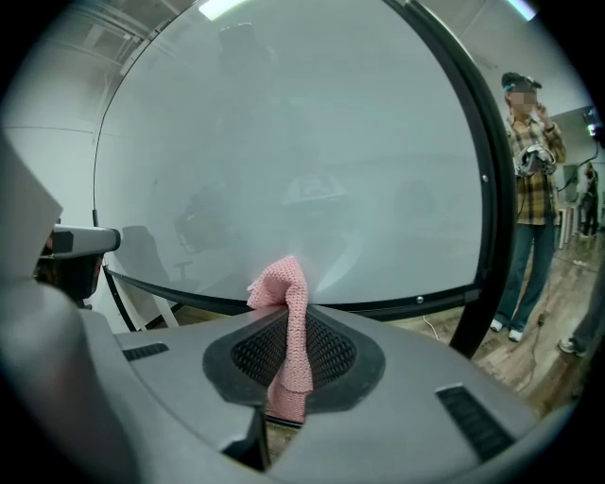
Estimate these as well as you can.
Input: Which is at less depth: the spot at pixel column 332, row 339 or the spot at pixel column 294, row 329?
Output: the spot at pixel column 332, row 339
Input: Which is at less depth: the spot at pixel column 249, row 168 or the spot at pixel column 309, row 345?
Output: the spot at pixel column 309, row 345
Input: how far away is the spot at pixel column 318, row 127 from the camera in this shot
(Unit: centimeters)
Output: 9.3 cm
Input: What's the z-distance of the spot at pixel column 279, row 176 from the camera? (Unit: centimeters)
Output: 11.0 cm
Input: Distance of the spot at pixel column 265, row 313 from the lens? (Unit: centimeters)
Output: 9.4 cm
